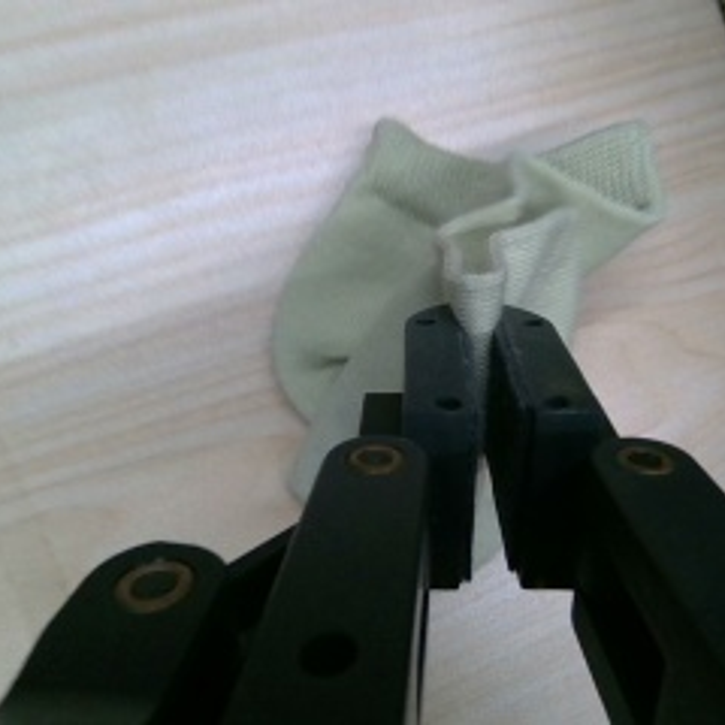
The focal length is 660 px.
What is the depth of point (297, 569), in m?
0.06
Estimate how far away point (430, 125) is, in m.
0.15
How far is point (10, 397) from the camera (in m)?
0.14
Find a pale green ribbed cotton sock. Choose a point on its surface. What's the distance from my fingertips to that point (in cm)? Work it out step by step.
Where the fingertips would meet: at (487, 374), depth ≈ 11.2 cm
Pale green ribbed cotton sock: at (478, 234), depth ≈ 13.5 cm
Forward = object depth - fingertip depth = 13.5 - 11.2 = 2.3 cm
Right of the fingertips ≈ 0.0 cm
Down from the fingertips ≈ -2.8 cm
Total distance = √(forward² + right² + down²) = √(2.3² + 0.0² + (-2.8)²) = 3.6 cm
